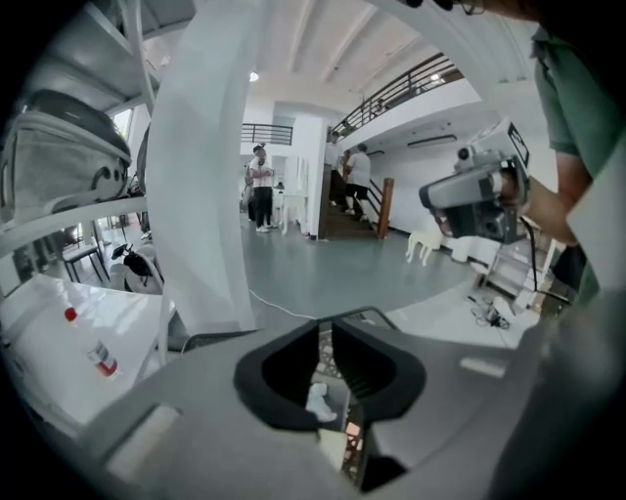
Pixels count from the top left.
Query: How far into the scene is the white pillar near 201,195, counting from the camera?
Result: 28.7 cm
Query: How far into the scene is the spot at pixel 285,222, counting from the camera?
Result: 268.8 cm
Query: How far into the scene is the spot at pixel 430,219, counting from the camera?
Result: 266.0 cm
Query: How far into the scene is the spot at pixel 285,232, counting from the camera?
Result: 274.1 cm
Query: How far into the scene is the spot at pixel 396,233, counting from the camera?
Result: 370.8 cm
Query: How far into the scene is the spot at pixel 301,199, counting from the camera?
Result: 272.1 cm
